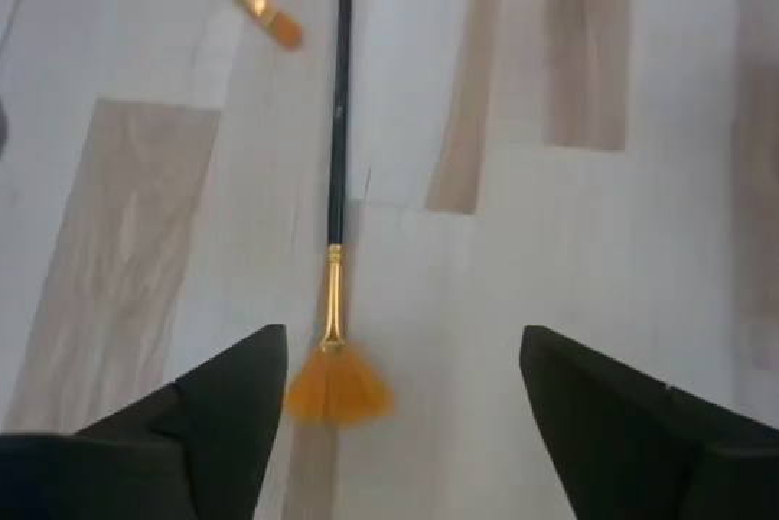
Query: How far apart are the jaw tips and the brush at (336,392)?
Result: ~0.042 m
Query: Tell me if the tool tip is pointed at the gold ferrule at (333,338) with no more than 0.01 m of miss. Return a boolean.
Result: false
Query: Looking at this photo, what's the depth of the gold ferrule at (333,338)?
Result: ~0.143 m
